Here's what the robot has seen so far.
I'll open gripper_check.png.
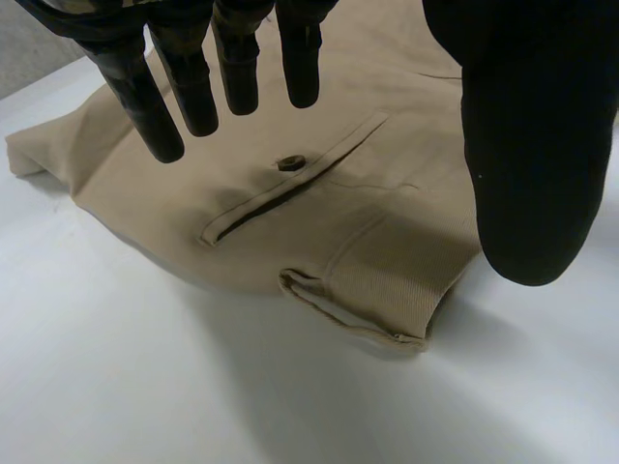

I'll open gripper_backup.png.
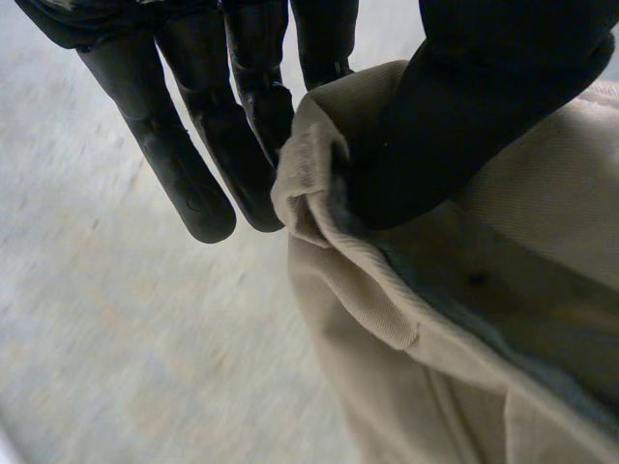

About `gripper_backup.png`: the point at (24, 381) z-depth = 621 mm
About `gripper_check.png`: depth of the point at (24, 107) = 586 mm
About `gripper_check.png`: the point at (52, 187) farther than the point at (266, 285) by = 139 mm
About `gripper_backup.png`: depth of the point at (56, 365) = 629 mm
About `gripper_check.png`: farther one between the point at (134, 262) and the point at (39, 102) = The point at (39, 102)
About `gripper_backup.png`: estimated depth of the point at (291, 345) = 654 mm
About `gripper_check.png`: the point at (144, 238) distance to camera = 337 mm
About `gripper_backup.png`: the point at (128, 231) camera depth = 696 mm
